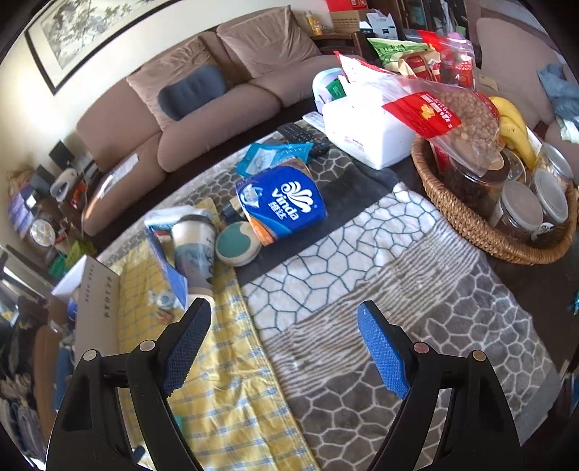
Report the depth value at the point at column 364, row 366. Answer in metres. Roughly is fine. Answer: 0.21 m.
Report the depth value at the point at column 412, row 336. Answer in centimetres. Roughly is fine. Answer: 21 cm.
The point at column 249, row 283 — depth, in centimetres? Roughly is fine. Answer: 32 cm.
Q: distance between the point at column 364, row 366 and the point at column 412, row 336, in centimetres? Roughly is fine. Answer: 7 cm.
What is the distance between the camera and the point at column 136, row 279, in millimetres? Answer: 405 mm.
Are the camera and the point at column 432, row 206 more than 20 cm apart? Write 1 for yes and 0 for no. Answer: 1
